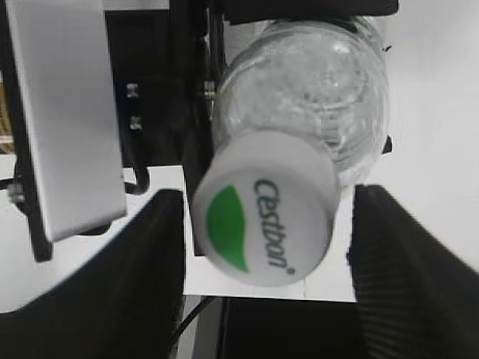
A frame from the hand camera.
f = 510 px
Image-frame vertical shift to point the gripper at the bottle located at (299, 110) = Up
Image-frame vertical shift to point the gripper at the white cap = Up
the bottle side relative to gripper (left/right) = Right
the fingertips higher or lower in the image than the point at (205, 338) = Higher
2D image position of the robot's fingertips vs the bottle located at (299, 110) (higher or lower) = Lower
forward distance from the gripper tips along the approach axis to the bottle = 4 cm
